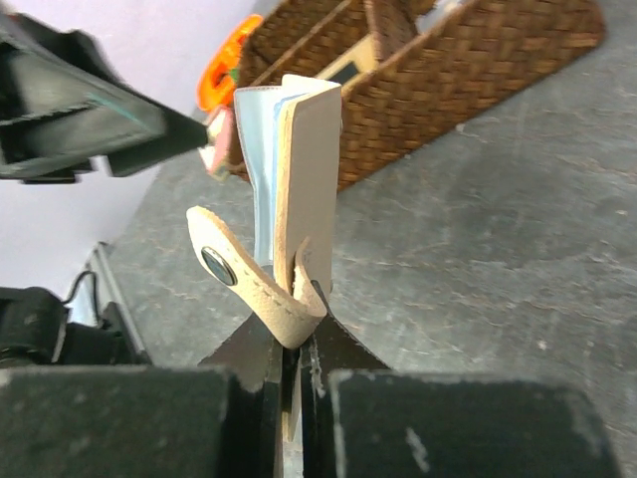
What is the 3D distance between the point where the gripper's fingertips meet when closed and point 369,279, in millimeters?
163

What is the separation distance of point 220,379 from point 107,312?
62.2cm

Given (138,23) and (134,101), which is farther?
(138,23)

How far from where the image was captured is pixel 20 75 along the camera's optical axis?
0.205 metres

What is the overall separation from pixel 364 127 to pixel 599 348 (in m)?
0.190

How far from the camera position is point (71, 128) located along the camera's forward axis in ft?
0.682

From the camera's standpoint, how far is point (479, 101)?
0.286 metres

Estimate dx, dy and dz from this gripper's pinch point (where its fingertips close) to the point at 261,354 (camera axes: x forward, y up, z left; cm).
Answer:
(-6.5, -0.5, 0.3)

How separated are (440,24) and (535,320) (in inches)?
6.58

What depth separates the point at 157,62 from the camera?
0.711 meters

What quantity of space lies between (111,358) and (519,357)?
1.468 feet

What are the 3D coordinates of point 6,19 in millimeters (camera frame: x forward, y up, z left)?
(201, 107, 152)

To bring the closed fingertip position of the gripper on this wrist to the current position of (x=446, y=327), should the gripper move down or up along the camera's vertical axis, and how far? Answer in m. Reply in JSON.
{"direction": "down", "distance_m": 0.034}

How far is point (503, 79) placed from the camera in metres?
0.273

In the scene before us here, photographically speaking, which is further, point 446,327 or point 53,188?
point 53,188

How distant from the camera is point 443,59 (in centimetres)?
25.9

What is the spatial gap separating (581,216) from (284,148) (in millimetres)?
192

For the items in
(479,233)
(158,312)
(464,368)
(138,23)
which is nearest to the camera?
(464,368)

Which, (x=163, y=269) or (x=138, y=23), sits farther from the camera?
(x=138, y=23)

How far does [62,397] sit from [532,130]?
289mm

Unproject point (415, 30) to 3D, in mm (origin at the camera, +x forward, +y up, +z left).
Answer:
(365, 175, -81)

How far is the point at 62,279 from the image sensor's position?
2.449ft

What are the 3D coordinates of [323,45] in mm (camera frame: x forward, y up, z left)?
(349, 157, -4)

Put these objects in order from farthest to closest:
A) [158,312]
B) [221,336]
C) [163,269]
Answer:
[163,269]
[158,312]
[221,336]

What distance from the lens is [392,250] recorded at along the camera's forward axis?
0.302m

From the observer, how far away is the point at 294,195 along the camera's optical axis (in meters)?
0.105

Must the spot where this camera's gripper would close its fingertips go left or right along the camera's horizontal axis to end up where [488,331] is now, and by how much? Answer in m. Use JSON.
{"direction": "right", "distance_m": 0.100}
